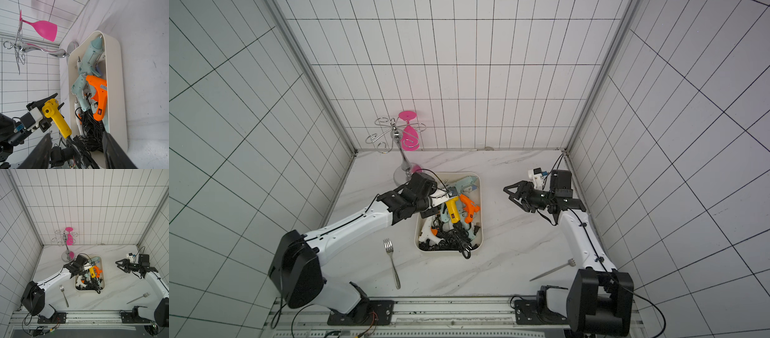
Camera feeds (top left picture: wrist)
[INFO] the storage box at (122, 88) side relative to gripper (left/right): right
[INFO] the pale green guns at (92, 58) forward distance from tips along the gripper's axis (inches): 9.5
[INFO] the storage box at (122, 88) forward distance from tips along the gripper's axis (inches): 7.0
[INFO] sideways alignment to the pale green guns at (92, 58) (inches; positive means right): 1.8
